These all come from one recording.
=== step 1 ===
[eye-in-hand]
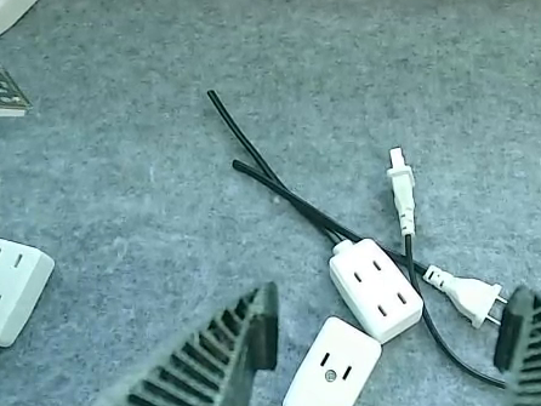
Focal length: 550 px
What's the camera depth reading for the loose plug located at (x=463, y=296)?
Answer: 27.4 centimeters
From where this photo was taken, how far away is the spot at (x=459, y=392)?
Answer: 26.4 centimeters
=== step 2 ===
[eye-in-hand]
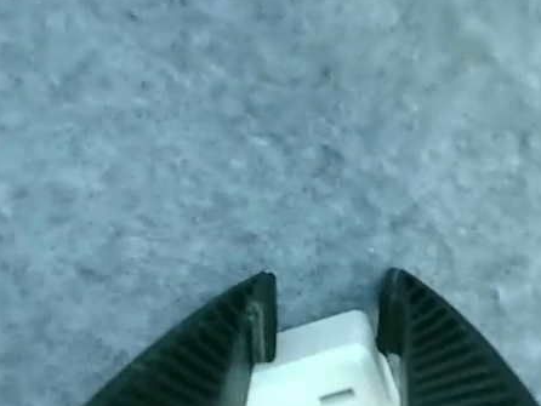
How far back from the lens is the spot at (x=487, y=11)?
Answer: 11.0 centimeters
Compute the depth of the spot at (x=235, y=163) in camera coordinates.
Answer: 12.1 centimeters
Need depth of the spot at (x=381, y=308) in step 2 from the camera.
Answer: 11.6 centimeters
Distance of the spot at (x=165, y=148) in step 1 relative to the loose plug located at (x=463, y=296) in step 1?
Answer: 18.6 centimeters
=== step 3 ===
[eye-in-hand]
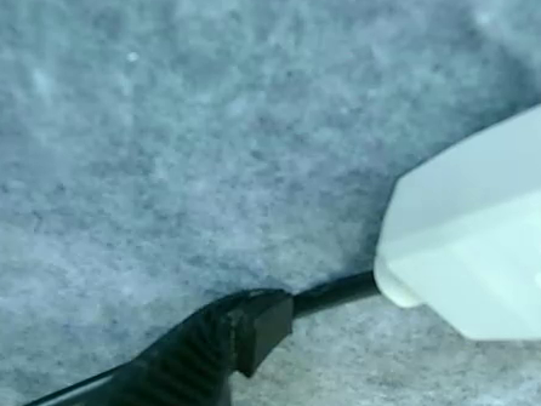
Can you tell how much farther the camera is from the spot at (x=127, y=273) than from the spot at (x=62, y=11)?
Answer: 3.2 centimeters
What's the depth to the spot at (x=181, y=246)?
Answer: 10.1 centimeters
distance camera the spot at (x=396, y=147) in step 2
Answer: 11.7 centimeters
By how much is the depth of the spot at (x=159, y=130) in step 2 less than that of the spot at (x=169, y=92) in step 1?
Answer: 22.4 centimeters
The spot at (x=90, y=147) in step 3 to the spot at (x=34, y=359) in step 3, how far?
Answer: 6.4 centimeters
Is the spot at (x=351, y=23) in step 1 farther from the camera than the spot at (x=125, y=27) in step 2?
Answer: yes
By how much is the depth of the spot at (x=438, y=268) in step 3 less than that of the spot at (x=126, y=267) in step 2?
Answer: 5.7 centimeters
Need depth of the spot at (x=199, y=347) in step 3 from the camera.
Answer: 9.4 centimeters
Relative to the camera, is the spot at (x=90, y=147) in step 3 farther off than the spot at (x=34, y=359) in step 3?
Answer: no
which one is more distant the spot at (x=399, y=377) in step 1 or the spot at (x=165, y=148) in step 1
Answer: the spot at (x=165, y=148) in step 1
